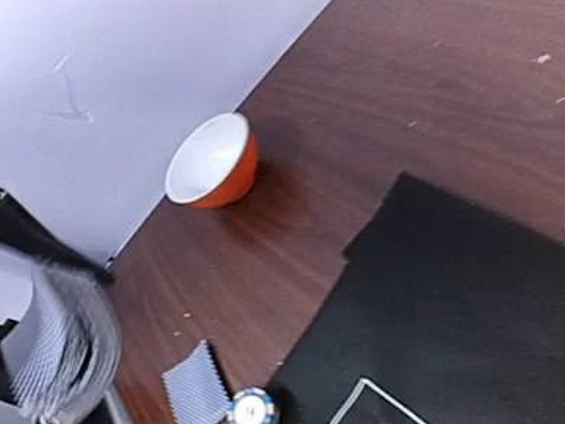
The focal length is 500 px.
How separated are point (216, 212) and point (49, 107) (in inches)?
10.63

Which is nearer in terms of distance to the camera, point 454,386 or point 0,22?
point 454,386

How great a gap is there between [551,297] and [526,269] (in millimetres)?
29

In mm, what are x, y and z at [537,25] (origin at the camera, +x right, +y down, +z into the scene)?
(254, -181, 425)

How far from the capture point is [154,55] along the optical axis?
64.4cm

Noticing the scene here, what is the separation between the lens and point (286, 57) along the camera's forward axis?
2.170ft

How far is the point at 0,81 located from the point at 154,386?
42.2 centimetres

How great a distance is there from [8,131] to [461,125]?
1.789 feet

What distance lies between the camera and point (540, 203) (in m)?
0.341

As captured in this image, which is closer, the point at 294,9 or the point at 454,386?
the point at 454,386

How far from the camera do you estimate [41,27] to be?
54.9 centimetres

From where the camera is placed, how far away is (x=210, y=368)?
0.446m

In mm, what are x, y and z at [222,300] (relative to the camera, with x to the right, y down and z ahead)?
(-60, 88, 489)

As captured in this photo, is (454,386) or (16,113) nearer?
(454,386)

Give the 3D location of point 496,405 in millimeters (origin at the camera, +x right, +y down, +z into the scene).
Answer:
(139, 124, 285)

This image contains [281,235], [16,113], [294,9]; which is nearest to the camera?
[281,235]

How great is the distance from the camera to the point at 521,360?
291mm

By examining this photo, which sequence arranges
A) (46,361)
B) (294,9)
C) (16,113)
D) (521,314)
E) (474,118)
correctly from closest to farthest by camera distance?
1. (46,361)
2. (521,314)
3. (474,118)
4. (16,113)
5. (294,9)

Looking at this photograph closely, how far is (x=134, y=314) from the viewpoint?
1.853 feet

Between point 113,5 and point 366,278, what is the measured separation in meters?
0.472

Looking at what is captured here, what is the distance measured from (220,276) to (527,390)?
0.323 metres

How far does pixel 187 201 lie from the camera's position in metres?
0.515

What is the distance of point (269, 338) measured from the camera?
1.410 feet
